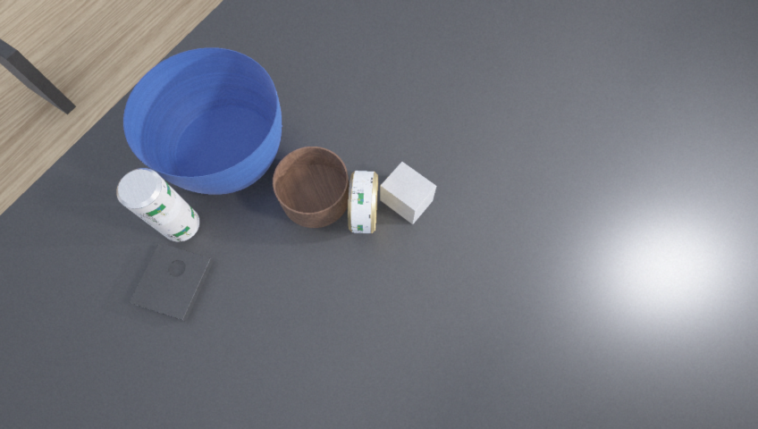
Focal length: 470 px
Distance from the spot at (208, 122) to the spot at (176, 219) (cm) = 19.4
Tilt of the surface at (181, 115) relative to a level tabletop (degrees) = 67
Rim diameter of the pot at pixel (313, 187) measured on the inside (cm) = 9.9
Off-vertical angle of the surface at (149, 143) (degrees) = 14
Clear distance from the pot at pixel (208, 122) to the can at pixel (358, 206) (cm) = 11.2
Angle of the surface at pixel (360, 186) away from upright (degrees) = 84
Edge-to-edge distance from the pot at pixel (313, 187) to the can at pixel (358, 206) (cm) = 0.5
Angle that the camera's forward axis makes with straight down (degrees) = 21
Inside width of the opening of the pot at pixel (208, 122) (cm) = 20.0
